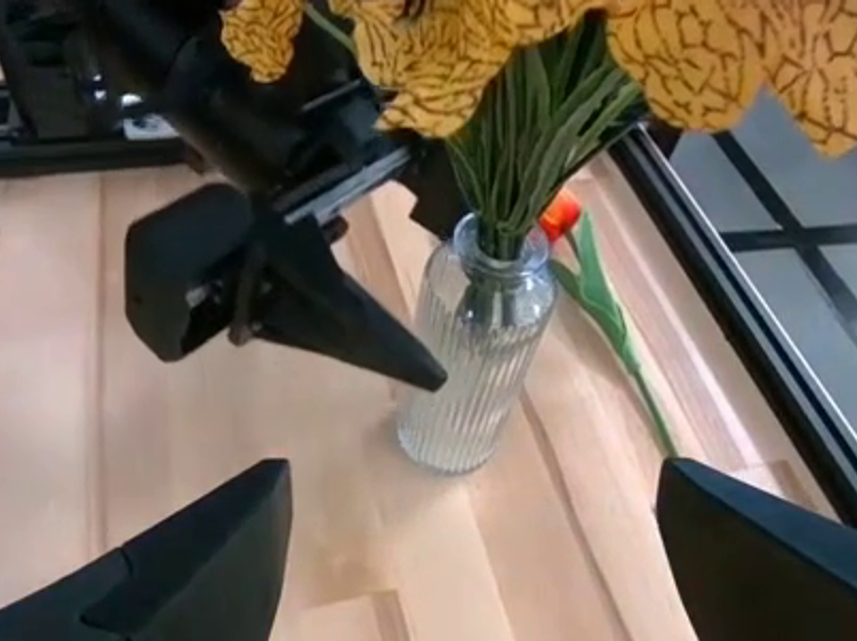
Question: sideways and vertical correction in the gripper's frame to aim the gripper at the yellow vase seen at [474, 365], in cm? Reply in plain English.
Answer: To center the yellow vase seen at [474, 365] on the tool axis, the gripper moves 0.7 cm right and 3.6 cm down.

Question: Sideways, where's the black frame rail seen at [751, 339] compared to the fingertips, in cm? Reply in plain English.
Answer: The left-right offset of the black frame rail seen at [751, 339] with respect to the end effector is 17.4 cm right.

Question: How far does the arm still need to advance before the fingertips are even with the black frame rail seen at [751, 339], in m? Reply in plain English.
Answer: Looking down the gripper's axis, the fingertips are behind the black frame rail seen at [751, 339] by 0.282 m.

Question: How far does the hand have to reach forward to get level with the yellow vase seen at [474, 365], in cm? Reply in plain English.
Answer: Projected onto the approach axis, the distance from the fingertips to the yellow vase seen at [474, 365] comes to 16.2 cm.

